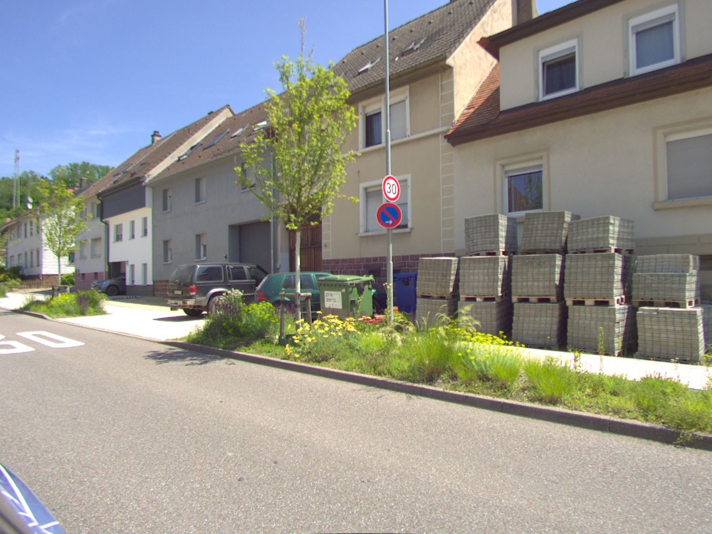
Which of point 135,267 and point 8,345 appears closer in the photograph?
point 8,345

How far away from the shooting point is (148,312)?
726 inches

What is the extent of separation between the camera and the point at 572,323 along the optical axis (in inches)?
355

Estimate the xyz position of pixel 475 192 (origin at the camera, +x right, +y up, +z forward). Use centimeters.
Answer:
(336, 204, 1234)

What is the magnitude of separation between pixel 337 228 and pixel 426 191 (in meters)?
3.91

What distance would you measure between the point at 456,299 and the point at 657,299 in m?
3.69

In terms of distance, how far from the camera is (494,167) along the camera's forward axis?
11981mm

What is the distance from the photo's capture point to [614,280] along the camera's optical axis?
7343 millimetres

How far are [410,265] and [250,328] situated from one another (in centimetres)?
653

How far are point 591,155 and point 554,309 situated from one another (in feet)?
14.9

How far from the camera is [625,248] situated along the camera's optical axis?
325 inches

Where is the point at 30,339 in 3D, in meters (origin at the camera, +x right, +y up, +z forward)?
(-8.06, -1.74, 11.19)

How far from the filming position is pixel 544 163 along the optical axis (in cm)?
1109

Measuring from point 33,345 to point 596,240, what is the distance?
12.0m

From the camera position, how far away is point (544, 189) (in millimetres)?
11058

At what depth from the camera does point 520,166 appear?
11.6 metres

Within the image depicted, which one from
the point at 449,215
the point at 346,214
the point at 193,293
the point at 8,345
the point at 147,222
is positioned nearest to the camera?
the point at 8,345

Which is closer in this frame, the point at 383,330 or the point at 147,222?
the point at 383,330

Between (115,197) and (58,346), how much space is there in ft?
74.1

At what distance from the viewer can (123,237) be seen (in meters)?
29.6

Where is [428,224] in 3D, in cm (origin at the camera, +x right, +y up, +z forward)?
(222, 125, 1337)

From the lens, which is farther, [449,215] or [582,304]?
[449,215]

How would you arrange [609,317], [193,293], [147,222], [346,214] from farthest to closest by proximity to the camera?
[147,222], [346,214], [193,293], [609,317]
